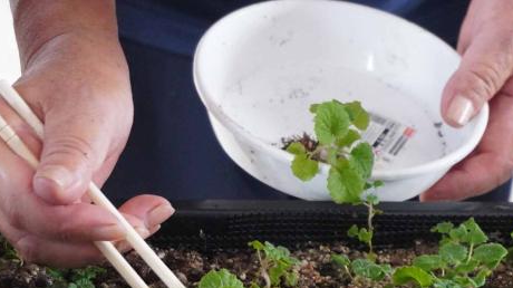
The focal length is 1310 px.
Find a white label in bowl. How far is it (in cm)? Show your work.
Position in the image: (387, 136)
Edges: (367, 128), (405, 144)
Size in pixels = √((405 − 367)² + (144 − 128)²) = 41 px
Actual size ≈ 2.9 cm
Distance from the camera = focal length × actual size ÷ size in pixels = 1310 × 2.9 ÷ 41 = 92.7 cm
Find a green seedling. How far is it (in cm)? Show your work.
Position in the image: (341, 160)
Edges: (322, 103), (371, 251)
Size in pixels = √((371 − 322)² + (251 − 103)²) = 156 px
Actual size ≈ 9.3 cm
Distance from the camera = focal length × actual size ÷ size in pixels = 1310 × 9.3 ÷ 156 = 78.1 cm
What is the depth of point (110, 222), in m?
0.708
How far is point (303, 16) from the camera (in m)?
0.952
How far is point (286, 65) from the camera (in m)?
0.958
